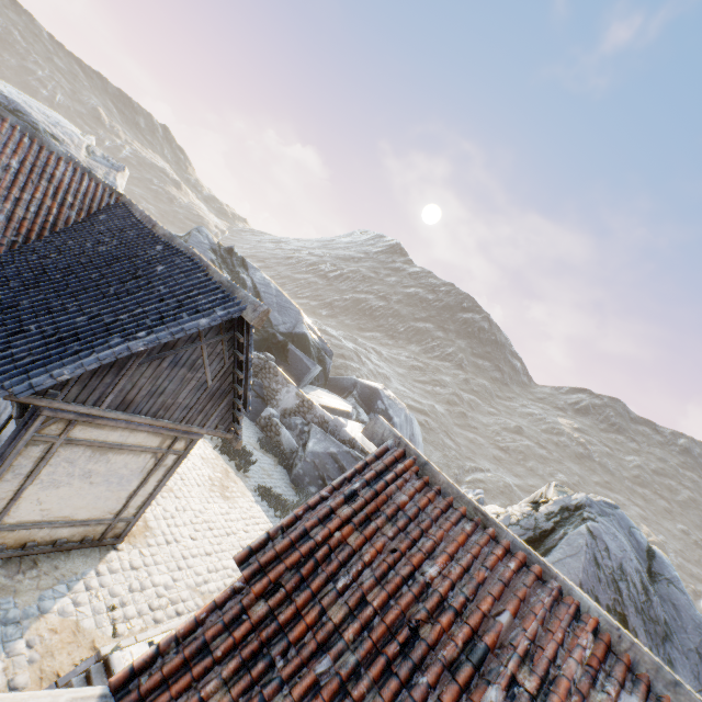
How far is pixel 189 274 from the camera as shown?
7027mm

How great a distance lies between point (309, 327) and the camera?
27500 mm

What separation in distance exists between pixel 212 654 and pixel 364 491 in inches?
84.5

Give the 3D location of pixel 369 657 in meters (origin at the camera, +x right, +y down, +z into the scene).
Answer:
(0.17, 2.87, 3.29)

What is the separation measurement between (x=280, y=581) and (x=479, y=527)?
2.39 metres

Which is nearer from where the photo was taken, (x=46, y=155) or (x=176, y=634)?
(x=176, y=634)

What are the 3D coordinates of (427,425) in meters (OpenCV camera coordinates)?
(10.57, 10.27, 48.69)

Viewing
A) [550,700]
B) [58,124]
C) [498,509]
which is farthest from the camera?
[58,124]

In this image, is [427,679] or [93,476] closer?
[427,679]

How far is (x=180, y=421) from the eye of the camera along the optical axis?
283 inches

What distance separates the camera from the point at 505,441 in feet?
201

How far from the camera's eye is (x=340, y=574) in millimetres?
3762

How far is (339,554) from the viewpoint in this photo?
389 centimetres

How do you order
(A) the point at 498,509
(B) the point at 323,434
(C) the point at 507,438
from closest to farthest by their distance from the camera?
(A) the point at 498,509 → (B) the point at 323,434 → (C) the point at 507,438

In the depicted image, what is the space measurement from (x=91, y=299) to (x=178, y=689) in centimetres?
591

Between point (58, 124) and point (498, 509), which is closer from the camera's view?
point (498, 509)

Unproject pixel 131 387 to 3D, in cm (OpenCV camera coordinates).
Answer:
(-381, 64, 608)

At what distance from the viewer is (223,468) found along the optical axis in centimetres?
1321

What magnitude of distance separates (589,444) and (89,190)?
9255cm

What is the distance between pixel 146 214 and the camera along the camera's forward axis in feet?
30.4

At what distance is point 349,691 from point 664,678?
290cm

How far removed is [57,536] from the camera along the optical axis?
6.58 meters

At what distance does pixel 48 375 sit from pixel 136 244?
176 inches
